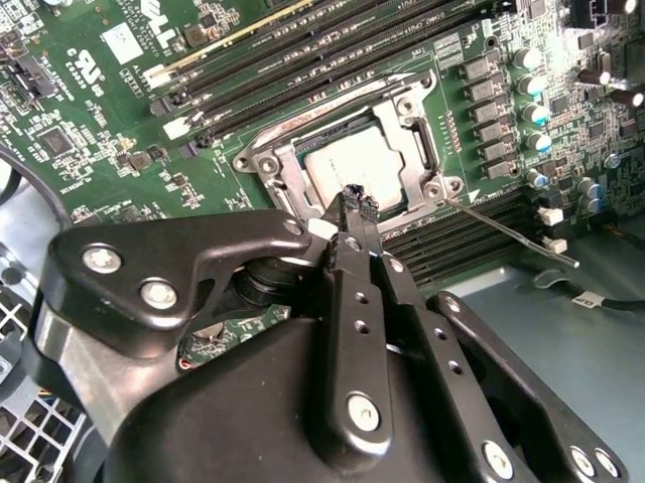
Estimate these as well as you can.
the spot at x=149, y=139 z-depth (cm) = 18.7
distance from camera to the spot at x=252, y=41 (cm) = 16.8
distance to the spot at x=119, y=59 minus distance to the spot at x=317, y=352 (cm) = 8.9
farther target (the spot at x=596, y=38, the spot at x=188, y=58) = spot at x=596, y=38
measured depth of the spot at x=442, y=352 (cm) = 8.7
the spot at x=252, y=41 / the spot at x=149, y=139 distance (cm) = 6.6
